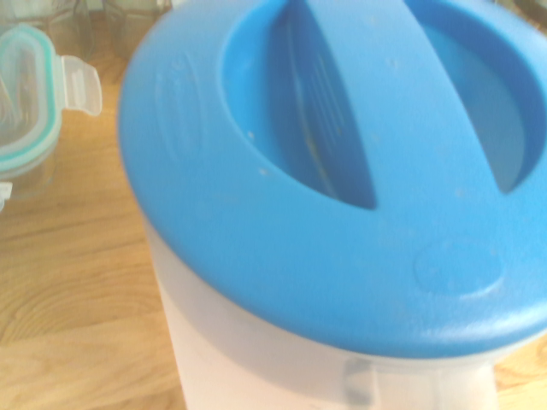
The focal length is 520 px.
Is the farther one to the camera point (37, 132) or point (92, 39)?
point (92, 39)

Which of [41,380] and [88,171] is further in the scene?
[88,171]

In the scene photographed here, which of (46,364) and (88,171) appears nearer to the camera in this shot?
(46,364)

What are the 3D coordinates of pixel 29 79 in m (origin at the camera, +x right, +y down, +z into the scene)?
(-0.157, -0.082, 0.337)

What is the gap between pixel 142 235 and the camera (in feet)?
1.239

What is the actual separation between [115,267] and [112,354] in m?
0.060

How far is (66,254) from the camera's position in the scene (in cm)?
36.1

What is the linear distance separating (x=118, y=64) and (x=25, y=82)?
0.132 m

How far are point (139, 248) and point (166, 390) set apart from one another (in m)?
0.101

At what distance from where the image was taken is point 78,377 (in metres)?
0.323

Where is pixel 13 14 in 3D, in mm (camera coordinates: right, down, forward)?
(-195, -144, 391)

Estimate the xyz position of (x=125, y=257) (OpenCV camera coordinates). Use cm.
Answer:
(-10.5, 3.6, 36.7)

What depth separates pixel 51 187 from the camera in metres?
0.386

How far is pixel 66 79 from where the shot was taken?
0.356 meters

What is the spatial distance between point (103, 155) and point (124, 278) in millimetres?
105

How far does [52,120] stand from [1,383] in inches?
6.43

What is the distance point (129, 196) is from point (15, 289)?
10.0 cm

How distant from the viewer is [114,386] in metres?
0.323

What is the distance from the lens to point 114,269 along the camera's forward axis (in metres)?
0.361

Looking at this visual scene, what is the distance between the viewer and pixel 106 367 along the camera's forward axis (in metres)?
0.328

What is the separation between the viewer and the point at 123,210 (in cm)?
38.5
